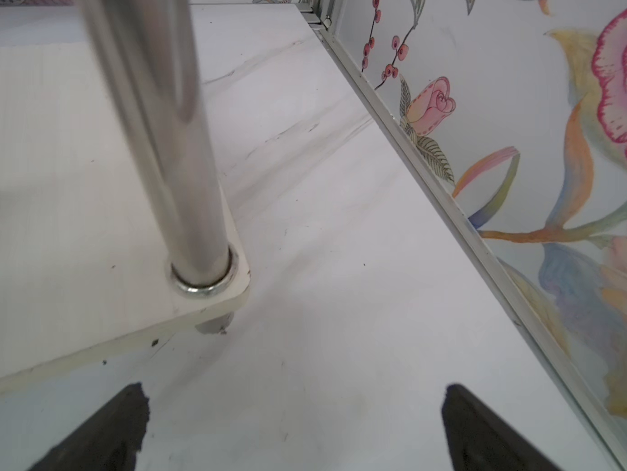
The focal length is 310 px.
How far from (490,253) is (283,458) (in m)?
0.28

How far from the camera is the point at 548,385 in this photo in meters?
0.22

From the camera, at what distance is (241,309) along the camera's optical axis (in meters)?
0.20

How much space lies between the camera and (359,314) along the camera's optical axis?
0.706ft

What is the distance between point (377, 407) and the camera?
0.19 metres

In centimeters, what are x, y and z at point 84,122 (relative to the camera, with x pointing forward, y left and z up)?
(16.3, 13.1, 6.0)

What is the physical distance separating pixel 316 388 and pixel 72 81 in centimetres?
23.1

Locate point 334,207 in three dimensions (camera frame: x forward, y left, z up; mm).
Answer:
(256, -16, 22)

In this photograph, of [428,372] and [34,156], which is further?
[428,372]

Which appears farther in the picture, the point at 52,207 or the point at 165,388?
the point at 165,388

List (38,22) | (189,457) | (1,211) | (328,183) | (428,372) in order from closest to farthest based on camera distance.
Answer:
(1,211)
(189,457)
(428,372)
(328,183)
(38,22)

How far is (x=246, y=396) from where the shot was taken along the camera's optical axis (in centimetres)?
17.5

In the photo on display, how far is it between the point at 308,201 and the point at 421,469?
7.03 inches

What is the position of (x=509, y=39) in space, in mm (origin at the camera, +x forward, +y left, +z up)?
(271, -168, 158)

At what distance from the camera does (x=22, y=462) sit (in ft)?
0.46

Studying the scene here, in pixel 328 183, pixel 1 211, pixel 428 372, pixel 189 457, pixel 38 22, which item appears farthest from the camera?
pixel 38 22

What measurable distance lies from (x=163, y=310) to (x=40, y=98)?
0.480 feet

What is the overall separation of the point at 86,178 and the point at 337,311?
16.5 cm

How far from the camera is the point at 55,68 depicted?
0.582 feet

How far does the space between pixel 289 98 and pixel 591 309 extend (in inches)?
12.49

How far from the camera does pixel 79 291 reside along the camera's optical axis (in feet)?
0.40

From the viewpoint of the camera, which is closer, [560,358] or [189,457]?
[189,457]

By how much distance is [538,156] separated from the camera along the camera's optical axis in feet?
0.90
